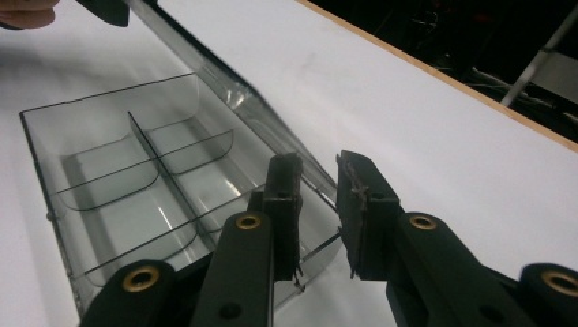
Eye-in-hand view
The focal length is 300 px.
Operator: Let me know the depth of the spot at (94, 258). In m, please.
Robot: 0.170
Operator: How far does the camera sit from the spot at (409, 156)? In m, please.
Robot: 0.279
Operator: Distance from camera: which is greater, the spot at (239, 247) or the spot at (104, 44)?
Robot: spot at (104, 44)
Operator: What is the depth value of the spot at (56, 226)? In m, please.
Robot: 0.136
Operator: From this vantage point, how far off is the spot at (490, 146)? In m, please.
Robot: 0.309
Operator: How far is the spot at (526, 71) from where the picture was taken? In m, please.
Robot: 1.354
